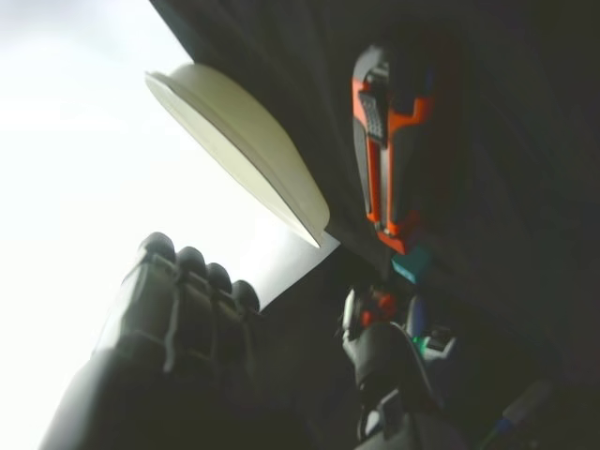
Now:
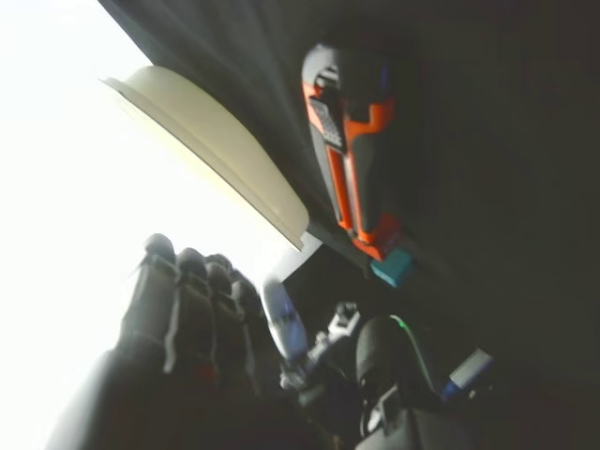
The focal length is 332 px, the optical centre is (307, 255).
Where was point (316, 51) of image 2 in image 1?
[369, 51]
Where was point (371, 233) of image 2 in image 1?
[399, 226]
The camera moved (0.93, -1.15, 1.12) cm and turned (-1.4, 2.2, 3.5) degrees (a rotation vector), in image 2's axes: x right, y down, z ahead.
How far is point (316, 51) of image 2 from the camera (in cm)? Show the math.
Match in image 1: (369, 51)
Lens distortion: too large to triangulate
Estimated depth ≈ 8.5 cm
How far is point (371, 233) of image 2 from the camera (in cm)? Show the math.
Match in image 1: (399, 226)
Lens distortion: small
Without the rotation = (399, 226) rotated by (1.4, -2.2, -3.5) degrees = (383, 213)
Disparity in y = 213 - 233 = -20 px
Pixels from centre = 213 - 255 = -42 px
Depth = (focal length × move down - pixels from centre × move ahead) / disparity = (332 × (-1.15) - (-42) × 1.12) / (-20) = (-381.8 - (-47.04)) / (-20) = -334.76 / (-20) = 16.7 cm
